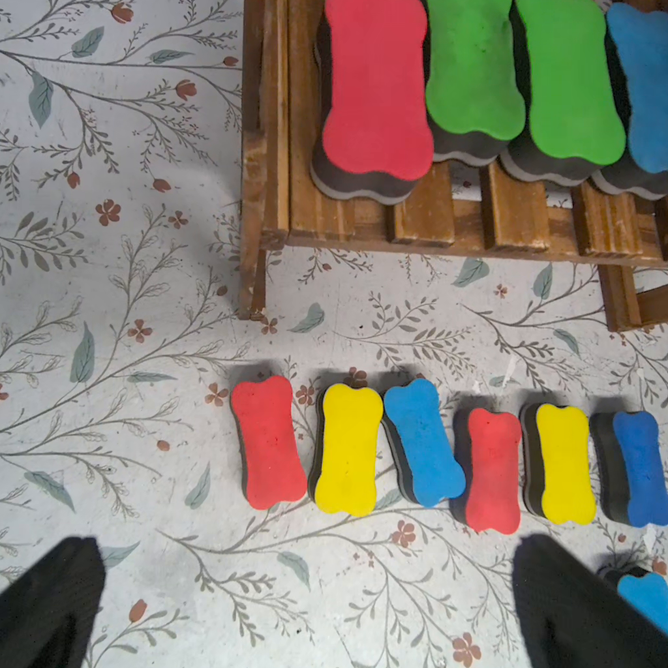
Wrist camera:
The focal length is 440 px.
how much further forward from the fingertips to the yellow eraser at pixel (350, 406)
Roughly 157 mm.
The gripper tips — how far from the blue eraser at pixel (411, 403)?
roughly 199 mm
How far do the fingertips need to slide left or right to match up with the yellow eraser at pixel (350, 406)?
32 mm to the right.
Quick check: fingertips to the red eraser at pixel (259, 400), along the approach axis, how far?
150 mm forward.
